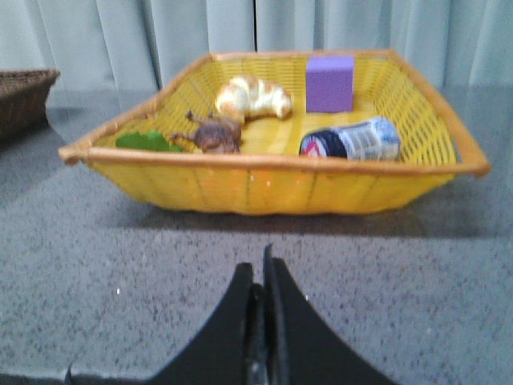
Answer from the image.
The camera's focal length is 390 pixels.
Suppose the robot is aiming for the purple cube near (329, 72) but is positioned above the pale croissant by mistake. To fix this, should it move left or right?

right

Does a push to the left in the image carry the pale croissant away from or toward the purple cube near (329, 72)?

away from

